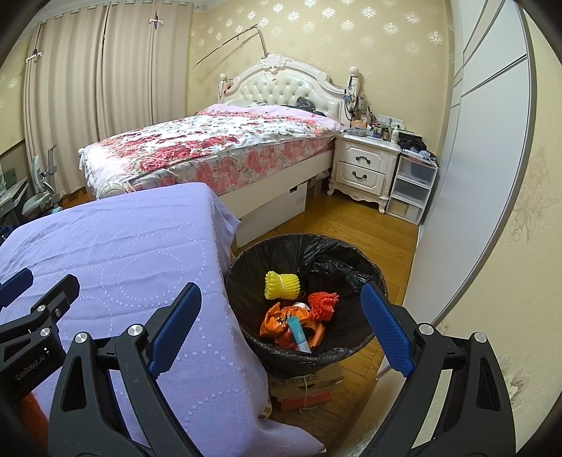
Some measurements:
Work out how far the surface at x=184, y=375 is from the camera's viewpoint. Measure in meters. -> 0.144 m.
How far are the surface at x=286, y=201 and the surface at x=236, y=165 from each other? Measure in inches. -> 21.6 in.
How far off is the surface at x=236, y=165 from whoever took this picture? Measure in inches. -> 36.2 in.
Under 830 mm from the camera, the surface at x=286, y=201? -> No.
